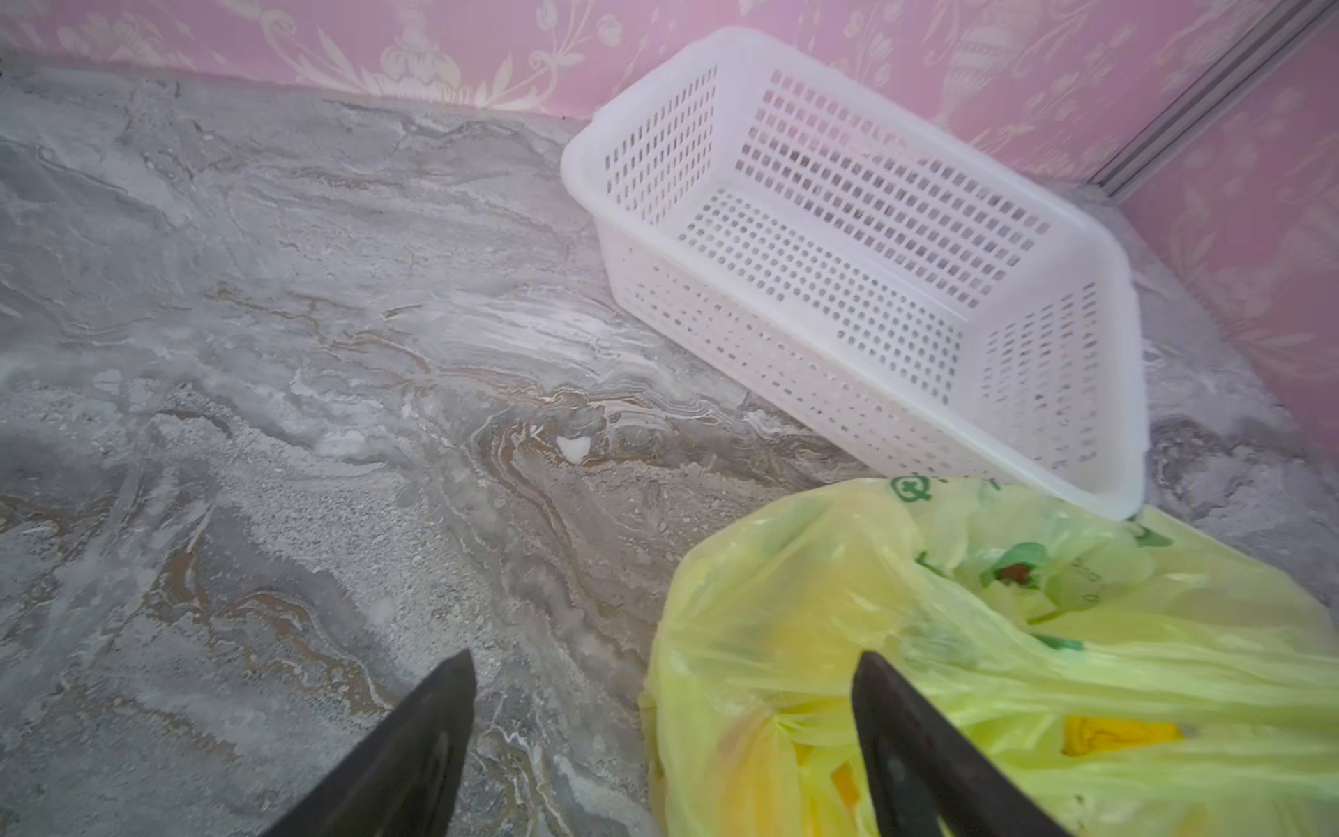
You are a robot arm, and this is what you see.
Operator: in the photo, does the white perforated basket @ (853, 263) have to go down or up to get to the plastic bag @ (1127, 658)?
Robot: Down.
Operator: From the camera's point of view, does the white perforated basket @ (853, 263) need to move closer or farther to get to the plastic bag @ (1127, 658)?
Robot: Closer.
